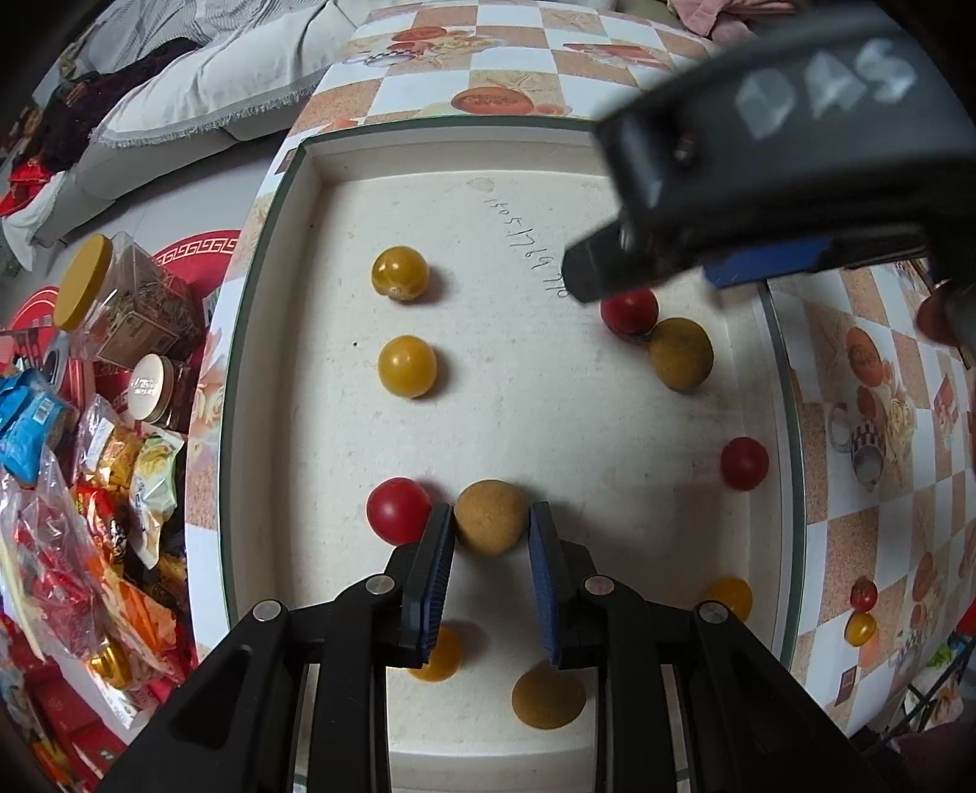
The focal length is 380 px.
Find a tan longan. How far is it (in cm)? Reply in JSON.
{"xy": [491, 516], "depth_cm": 11.1}
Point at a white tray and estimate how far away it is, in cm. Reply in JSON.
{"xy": [317, 202], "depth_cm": 16.1}
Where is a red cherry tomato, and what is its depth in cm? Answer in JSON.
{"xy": [396, 510], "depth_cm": 11.3}
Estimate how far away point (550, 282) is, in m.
0.15
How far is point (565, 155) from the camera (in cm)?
15.6
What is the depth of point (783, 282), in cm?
16.1
